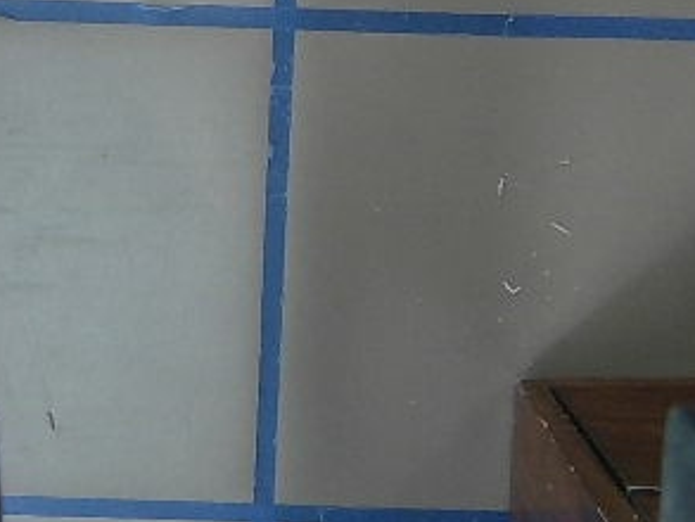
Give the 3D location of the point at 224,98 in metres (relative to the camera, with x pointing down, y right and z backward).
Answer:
(-0.072, -0.055, -0.488)

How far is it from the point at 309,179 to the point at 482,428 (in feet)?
0.478

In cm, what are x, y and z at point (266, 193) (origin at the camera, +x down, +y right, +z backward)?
(-3.1, -3.7, -50.2)

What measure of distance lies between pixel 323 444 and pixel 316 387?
0.095 feet

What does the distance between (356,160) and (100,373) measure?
0.512 ft

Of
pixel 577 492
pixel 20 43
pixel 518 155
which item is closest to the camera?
pixel 577 492

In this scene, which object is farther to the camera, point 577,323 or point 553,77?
point 577,323

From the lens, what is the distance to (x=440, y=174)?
1.658 ft

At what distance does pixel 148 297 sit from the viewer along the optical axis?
20.13 inches

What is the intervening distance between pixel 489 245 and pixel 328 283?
2.98 inches

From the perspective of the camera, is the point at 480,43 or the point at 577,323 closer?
the point at 480,43

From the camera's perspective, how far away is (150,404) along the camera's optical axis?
526mm

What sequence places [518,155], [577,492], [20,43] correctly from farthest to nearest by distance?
1. [518,155]
2. [20,43]
3. [577,492]

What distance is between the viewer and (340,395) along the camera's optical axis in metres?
0.531

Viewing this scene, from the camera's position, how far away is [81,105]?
484 mm

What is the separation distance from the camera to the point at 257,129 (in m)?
0.493

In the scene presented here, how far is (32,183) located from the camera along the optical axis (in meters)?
0.492

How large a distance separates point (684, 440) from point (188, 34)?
1.227 ft

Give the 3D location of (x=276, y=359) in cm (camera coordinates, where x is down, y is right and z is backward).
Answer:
(4.6, -3.4, -52.4)

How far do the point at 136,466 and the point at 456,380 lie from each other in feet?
0.515

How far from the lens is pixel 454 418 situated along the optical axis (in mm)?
539

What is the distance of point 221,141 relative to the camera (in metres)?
0.493

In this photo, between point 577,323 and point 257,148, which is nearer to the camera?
point 257,148
